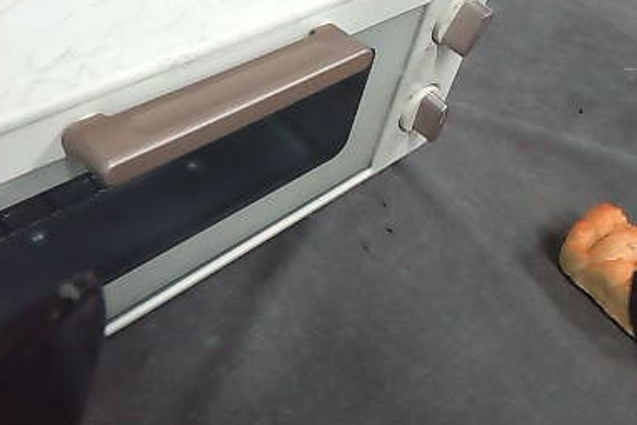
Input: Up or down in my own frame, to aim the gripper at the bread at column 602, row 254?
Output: Down
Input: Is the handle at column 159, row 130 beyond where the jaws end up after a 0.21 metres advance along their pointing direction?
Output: No
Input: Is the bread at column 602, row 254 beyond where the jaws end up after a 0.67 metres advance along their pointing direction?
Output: No
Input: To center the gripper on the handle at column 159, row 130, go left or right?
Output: Left
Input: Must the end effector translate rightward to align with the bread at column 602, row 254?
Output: Yes
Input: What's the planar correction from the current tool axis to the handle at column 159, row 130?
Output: 0.079 metres to the left, then 0.033 metres down
